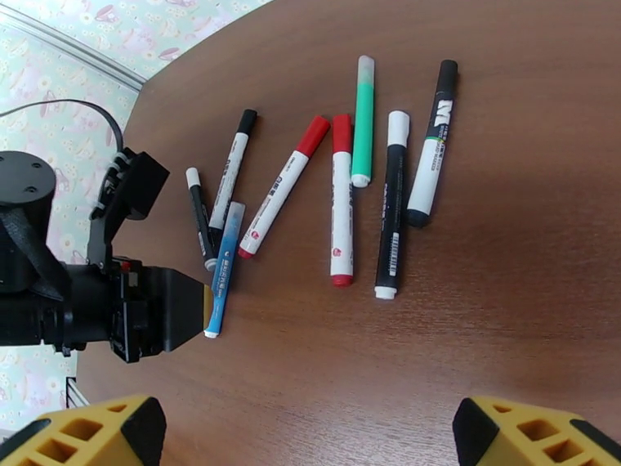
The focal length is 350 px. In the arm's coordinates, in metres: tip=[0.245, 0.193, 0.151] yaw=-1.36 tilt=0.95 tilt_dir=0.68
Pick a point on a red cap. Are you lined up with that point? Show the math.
Red cap: pixel (341, 132)
Where the gripper would land, going straight down: (437, 379)
Offset right in the image ≈ -0.053 m
Offset up in the image ≈ 0.194 m
Image right, in the arm's axes = (cos(yaw), sin(yaw)) = (cos(-1.36), sin(-1.36)) = (0.209, -0.978)
Image up, in the arm's axes = (-sin(yaw), cos(yaw)) = (0.978, 0.209)
Move = offset right × image right + offset up × image up = -0.053 × (0.209, -0.978) + 0.194 × (0.978, 0.209) = (0.179, 0.092) m
New position = tip + move = (0.245, 0.193) + (0.179, 0.092) = (0.424, 0.285) m
Length of the move = √(0.179² + 0.092²) = 0.201 m
Lined up (within 0.02 m)? 0.201 ≥ 0.02, so no
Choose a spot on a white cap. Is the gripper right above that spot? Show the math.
White cap: pixel (398, 127)
Where the gripper would land, going straight down: (437, 379)
Offset right in the image ≈ -0.005 m
Offset up in the image ≈ 0.183 m
Image right, in the arm's axes = (cos(yaw), sin(yaw)) = (cos(-1.36), sin(-1.36)) = (0.209, -0.978)
Image up, in the arm's axes = (-sin(yaw), cos(yaw)) = (0.978, 0.209)
Move = offset right × image right + offset up × image up = -0.005 × (0.209, -0.978) + 0.183 × (0.978, 0.209) = (0.178, 0.043) m
New position = tip + move = (0.245, 0.193) + (0.178, 0.043) = (0.423, 0.236) m
Length of the move = √(0.178² + 0.043²) = 0.183 m
Lined up (within 0.02 m)? 0.183 ≥ 0.02, so no
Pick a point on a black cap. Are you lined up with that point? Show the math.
Black cap: pixel (446, 79)
Where the gripper would land, going straight down: (437, 379)
Offset right in the image ≈ 0.043 m
Offset up in the image ≈ 0.216 m
Image right, in the arm's axes = (cos(yaw), sin(yaw)) = (cos(-1.36), sin(-1.36)) = (0.209, -0.978)
Image up, in the arm's axes = (-sin(yaw), cos(yaw)) = (0.978, 0.209)
Move = offset right × image right + offset up × image up = 0.043 × (0.209, -0.978) + 0.216 × (0.978, 0.209) = (0.220, 0.003) m
New position = tip + move = (0.245, 0.193) + (0.220, 0.003) = (0.465, 0.196) m
Length of the move = √(0.220² + 0.003²) = 0.220 m
Lined up (within 0.02 m)? 0.220 ≥ 0.02, so no
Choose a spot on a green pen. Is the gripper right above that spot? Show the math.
Green pen: pixel (364, 120)
Where the gripper would land, going straight down: (437, 379)
Offset right in the image ≈ -0.034 m
Offset up in the image ≈ 0.201 m
Image right, in the arm's axes = (cos(yaw), sin(yaw)) = (cos(-1.36), sin(-1.36)) = (0.209, -0.978)
Image up, in the arm's axes = (-sin(yaw), cos(yaw)) = (0.978, 0.209)
Move = offset right × image right + offset up × image up = -0.034 × (0.209, -0.978) + 0.201 × (0.978, 0.209) = (0.189, 0.075) m
New position = tip + move = (0.245, 0.193) + (0.189, 0.075) = (0.434, 0.268) m
Length of the move = √(0.189² + 0.075²) = 0.203 m
Lined up (within 0.02 m)? 0.203 ≥ 0.02, so no
